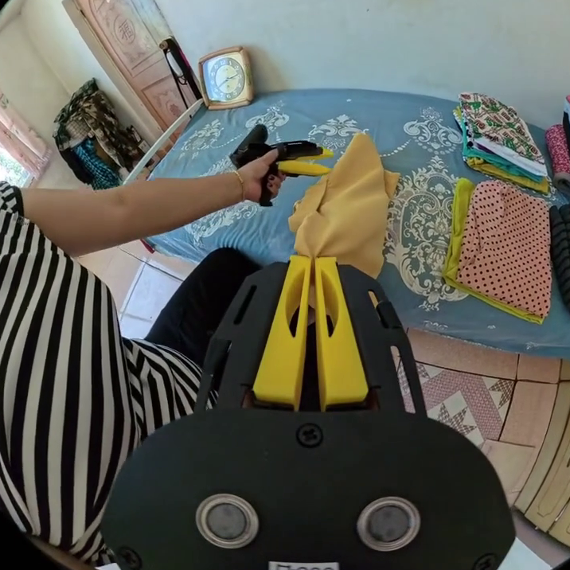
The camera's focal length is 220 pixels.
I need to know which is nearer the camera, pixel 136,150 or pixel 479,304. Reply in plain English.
Of pixel 136,150 and pixel 479,304, the shallower in depth is pixel 479,304.
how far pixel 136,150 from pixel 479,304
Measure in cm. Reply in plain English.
The vector from pixel 136,150 to pixel 479,304 has a length of 324.8 cm.
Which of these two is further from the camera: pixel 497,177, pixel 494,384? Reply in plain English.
Of pixel 497,177 and pixel 494,384, the camera is farther from pixel 494,384.
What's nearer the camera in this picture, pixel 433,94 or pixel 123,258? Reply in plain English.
Between pixel 123,258 and pixel 433,94, the nearer to the camera turns out to be pixel 433,94.
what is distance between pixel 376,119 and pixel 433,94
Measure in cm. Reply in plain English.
Pixel 376,119 and pixel 433,94 are 45.0 cm apart.
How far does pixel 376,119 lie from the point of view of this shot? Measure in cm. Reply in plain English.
From the lens, pixel 376,119 is about 80.1 cm away.
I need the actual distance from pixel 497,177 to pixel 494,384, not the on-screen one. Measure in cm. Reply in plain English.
A string stretched from pixel 497,177 to pixel 494,384 would measure 105.0 cm.
